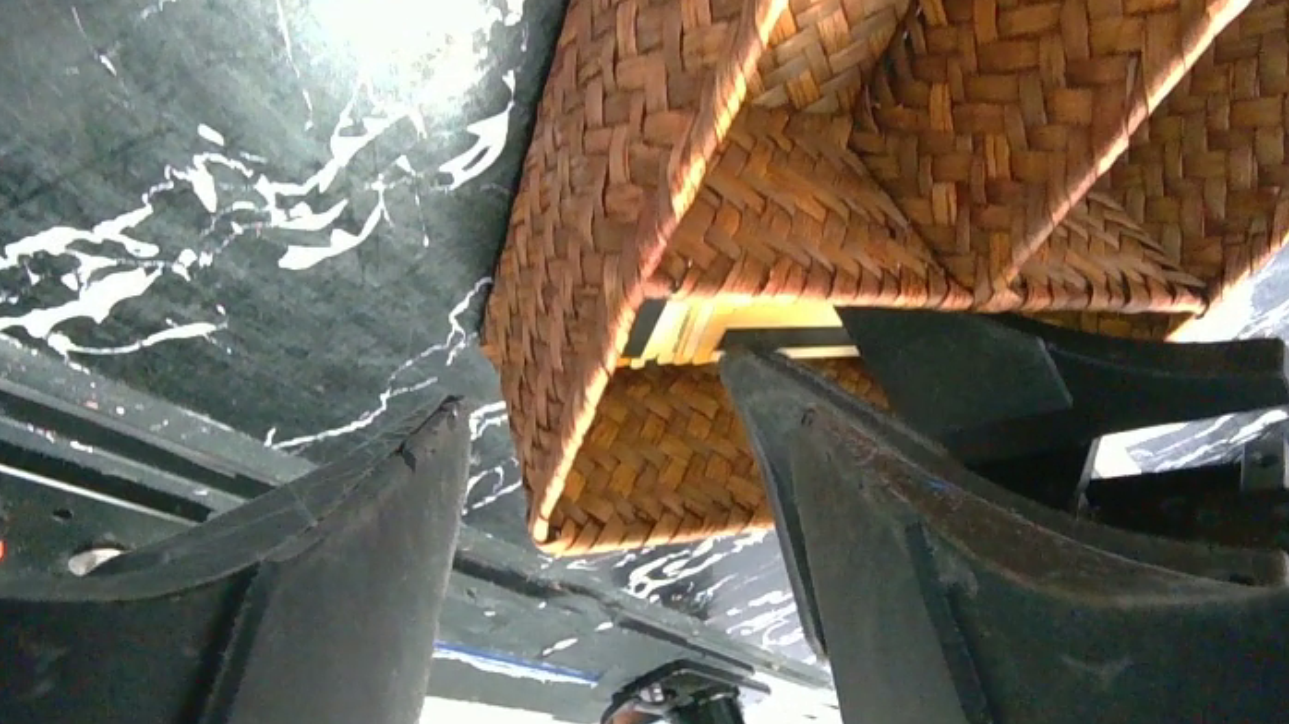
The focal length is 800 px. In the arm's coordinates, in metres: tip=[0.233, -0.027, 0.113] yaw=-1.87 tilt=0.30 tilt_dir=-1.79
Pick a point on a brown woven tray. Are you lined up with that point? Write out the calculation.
Brown woven tray: at (863, 72)
Going straight down, the gripper lands at: (577, 277)
Gap right in the image ≈ 0.100 m
Gap up in the image ≈ -0.002 m
Image right, in the arm's axes = (cos(yaw), sin(yaw)) = (cos(-1.87), sin(-1.87)) = (-0.295, -0.956)
Image up, in the arm's axes = (-sin(yaw), cos(yaw)) = (0.956, -0.295)
Move = gap right × image right + gap up × image up = 0.100 × (-0.295, -0.956) + (-0.002) × (0.956, -0.295) = (-0.031, -0.095) m
New position = tip + move = (0.233, -0.027) + (-0.031, -0.095) = (0.202, -0.122) m
Distance to move = √((-0.031)² + (-0.095)²) = 0.100 m
Lined up (within 0.02 m)? 0.100 ≥ 0.02, so no
